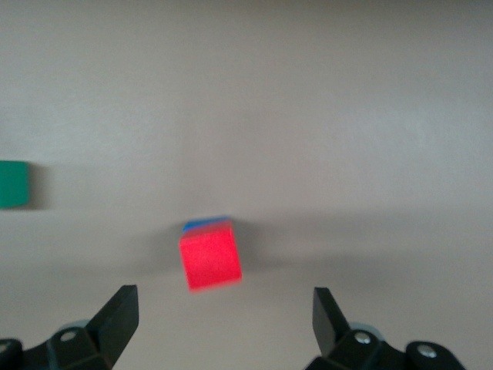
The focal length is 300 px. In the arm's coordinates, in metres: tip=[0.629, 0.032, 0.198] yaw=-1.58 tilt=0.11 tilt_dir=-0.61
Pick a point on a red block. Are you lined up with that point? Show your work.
Red block: pixel (210, 256)
Spot straight below the gripper: (227, 250)
Offset right in the image: about -0.015 m
Offset up in the image: about -0.005 m
Image right, in the arm's axes = (cos(yaw), sin(yaw)) = (cos(-1.58), sin(-1.58)) = (-0.009, -1.000)
Image up, in the arm's axes = (-sin(yaw), cos(yaw)) = (1.000, -0.009)
Move = offset right * image right + offset up * image up = -0.015 * (-0.009, -1.000) + (-0.005) * (1.000, -0.009) = (-0.005, 0.015) m
Target = tip + move = (0.629, 0.032) + (-0.005, 0.015) = (0.624, 0.047) m
Distance to move = sqrt((-0.005)^2 + 0.015^2) = 0.016 m
Lined up (within 0.02 m)? 0.016 < 0.02, so yes
